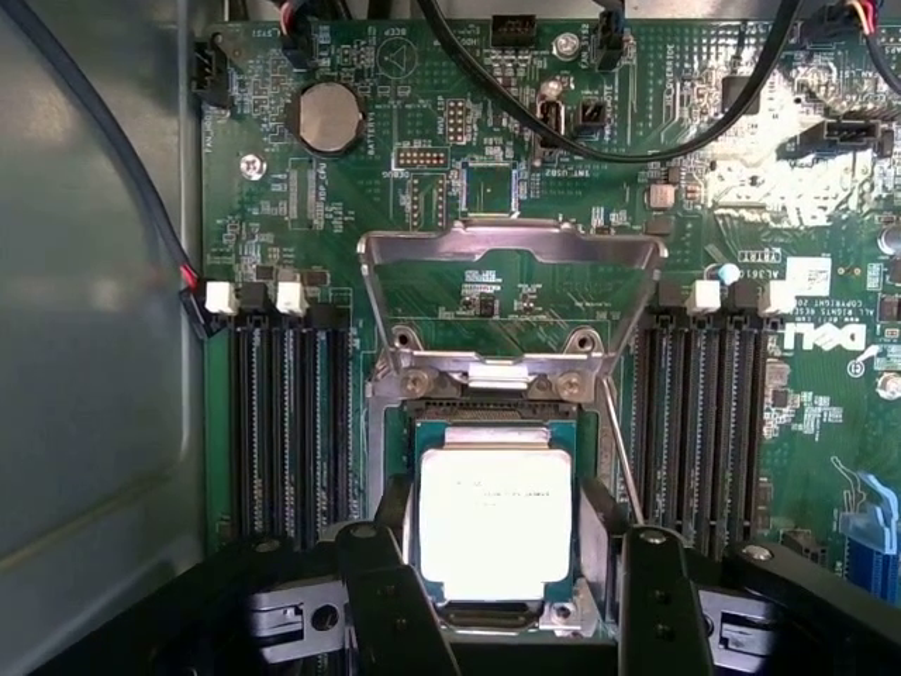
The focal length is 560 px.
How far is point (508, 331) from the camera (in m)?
0.17
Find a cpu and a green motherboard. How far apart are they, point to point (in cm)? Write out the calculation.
Cpu: at (496, 526), depth ~ 14.6 cm
Green motherboard: at (269, 211), depth ~ 17.2 cm
Difference in the image plane ~ 11.2 cm
Depth difference = 17.2 - 14.6 = 2.6 cm
Straight-line distance = sqrt(difference in the image plane**2 + depth difference**2) = sqrt(11.2**2 + 2.6**2) = 11.5 cm
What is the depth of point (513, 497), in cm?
14.5
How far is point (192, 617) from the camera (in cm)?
8.1
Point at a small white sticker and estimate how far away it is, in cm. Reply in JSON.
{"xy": [805, 275], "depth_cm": 16.6}
